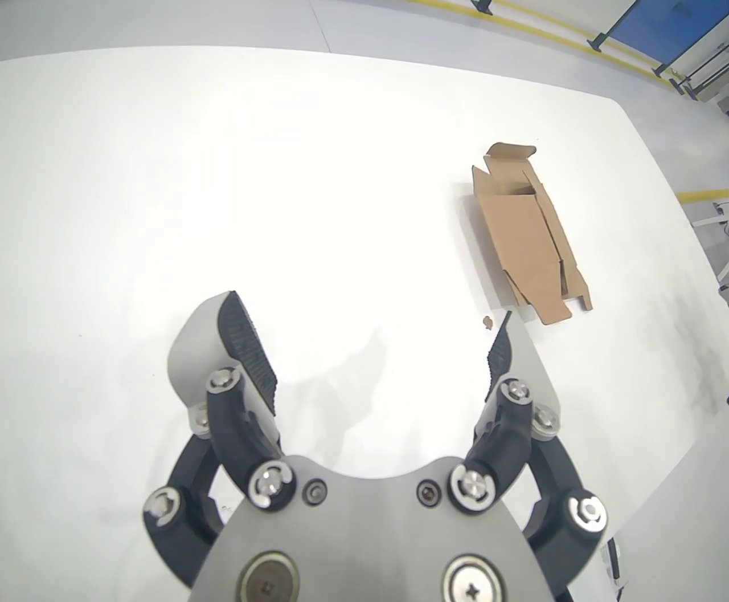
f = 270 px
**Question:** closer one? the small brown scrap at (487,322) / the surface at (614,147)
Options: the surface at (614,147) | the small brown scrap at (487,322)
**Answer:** the small brown scrap at (487,322)

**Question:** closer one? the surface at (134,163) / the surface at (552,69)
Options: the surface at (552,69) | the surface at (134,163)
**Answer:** the surface at (134,163)

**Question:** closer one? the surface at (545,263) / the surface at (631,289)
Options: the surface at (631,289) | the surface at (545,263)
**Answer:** the surface at (545,263)

